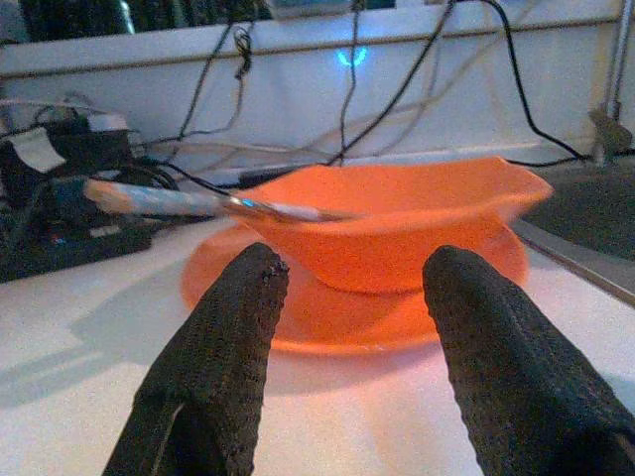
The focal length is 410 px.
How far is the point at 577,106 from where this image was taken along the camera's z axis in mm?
595

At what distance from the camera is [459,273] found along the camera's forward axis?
0.087m

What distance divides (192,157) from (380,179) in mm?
377

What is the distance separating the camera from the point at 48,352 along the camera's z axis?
0.221 metres

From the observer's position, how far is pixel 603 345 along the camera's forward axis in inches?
7.29

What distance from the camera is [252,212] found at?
0.182 metres

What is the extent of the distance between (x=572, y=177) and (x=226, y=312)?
595mm

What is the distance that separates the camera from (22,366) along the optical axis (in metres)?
0.211

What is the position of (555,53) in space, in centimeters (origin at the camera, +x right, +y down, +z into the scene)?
(33.2, -26.2, 57.1)

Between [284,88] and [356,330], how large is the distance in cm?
47.0

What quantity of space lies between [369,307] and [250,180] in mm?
383

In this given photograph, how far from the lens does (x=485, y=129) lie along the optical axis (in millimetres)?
603

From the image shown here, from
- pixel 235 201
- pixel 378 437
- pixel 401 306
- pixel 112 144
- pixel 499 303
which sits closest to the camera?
pixel 499 303

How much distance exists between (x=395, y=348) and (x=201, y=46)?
53.4 cm

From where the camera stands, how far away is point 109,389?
187 mm

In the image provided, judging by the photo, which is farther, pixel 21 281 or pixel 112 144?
pixel 112 144

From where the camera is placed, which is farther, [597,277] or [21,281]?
[21,281]

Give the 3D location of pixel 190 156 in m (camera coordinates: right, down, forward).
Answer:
(-0.197, -0.122, 0.607)

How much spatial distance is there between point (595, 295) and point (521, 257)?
43 mm

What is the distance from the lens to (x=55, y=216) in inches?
13.74

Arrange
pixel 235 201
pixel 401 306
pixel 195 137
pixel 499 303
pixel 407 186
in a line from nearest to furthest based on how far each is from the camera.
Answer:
pixel 499 303 → pixel 235 201 → pixel 401 306 → pixel 407 186 → pixel 195 137

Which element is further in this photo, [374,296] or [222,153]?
[222,153]

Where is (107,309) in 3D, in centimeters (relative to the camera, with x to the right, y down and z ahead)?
(-14.2, 4.8, 26.5)
